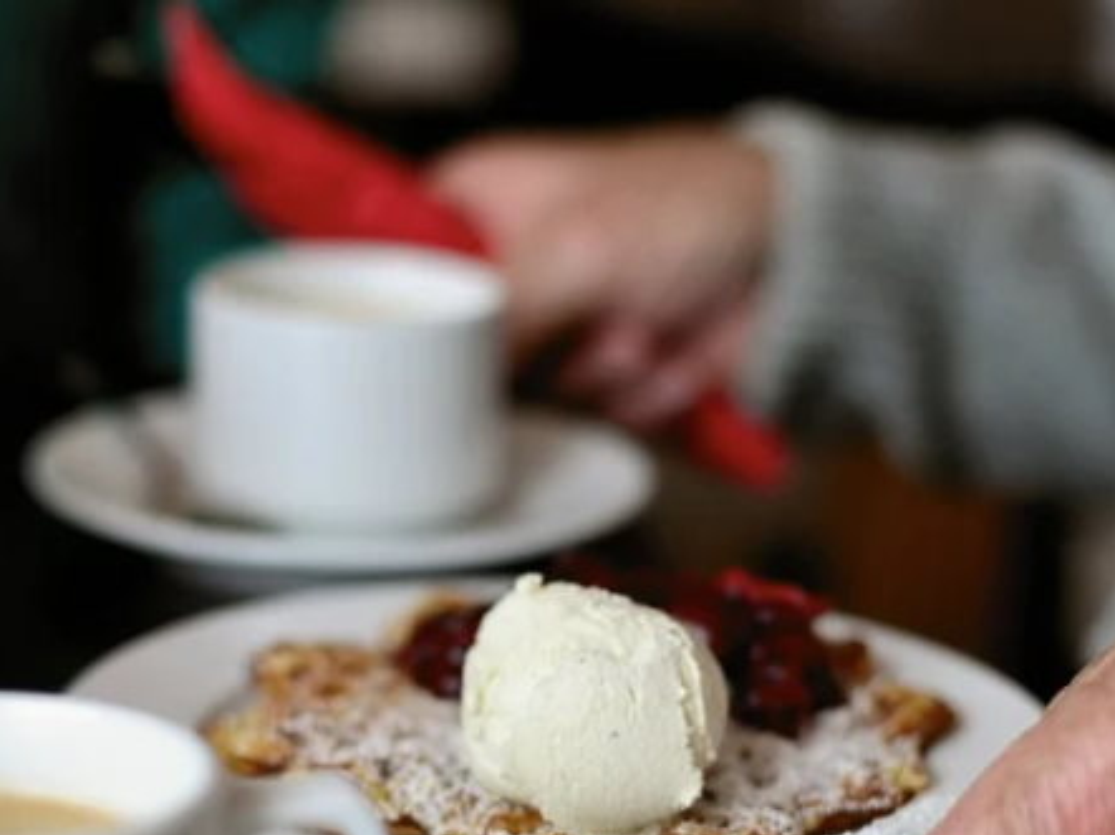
Question: What depth would a depth sensor at the camera report for the waffle at (505, 833) in centimeters? Just the number.
Answer: 72.6

Question: From the camera, how far is the plate of cake at (586, 742) in centimeters? Just the number.
Answer: 72.4

Question: From where the camera stands, is point (233, 359) or point (616, 768) closer?
Answer: point (616, 768)

Question: camera to point (836, 669) distance pls
(in centimeters) Just the number.
Answer: 80.9

